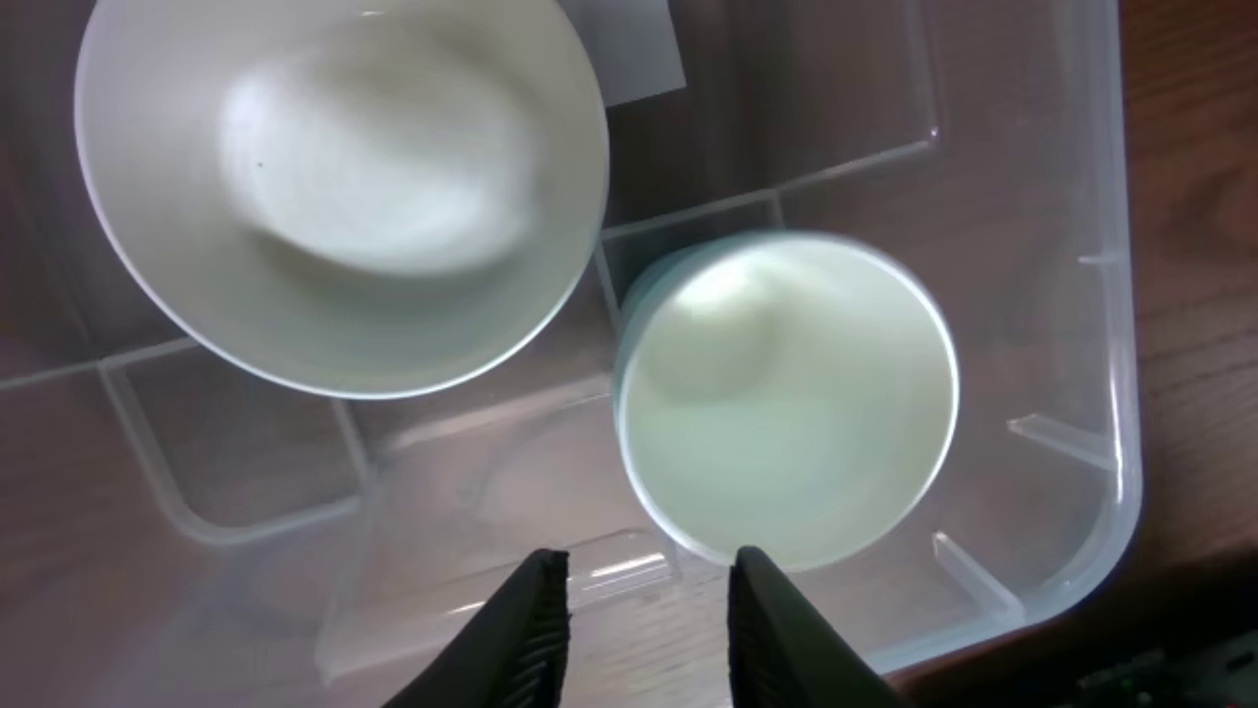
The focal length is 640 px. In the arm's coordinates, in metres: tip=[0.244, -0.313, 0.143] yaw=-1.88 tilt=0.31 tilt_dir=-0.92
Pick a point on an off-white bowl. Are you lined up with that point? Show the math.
Off-white bowl: at (343, 148)
Where the gripper would land: (560, 363)
Gap right in the picture: about -0.068 m
Gap up in the picture: about 0.074 m
Picture right, in the arm's axes = (cos(yaw), sin(yaw)) = (cos(-1.88), sin(-1.88)) = (-0.304, -0.953)
Picture up, in the arm's axes = (-sin(yaw), cos(yaw)) = (0.953, -0.304)
Move = gap right * picture right + gap up * picture up = -0.068 * (-0.304, -0.953) + 0.074 * (0.953, -0.304) = (0.091, 0.042) m
New position = tip + move = (0.244, -0.313) + (0.091, 0.042) = (0.335, -0.271) m
Length of the move = sqrt(0.091^2 + 0.042^2) = 0.100 m
Lined up (within 0.02 m)? 0.100 >= 0.02, so no
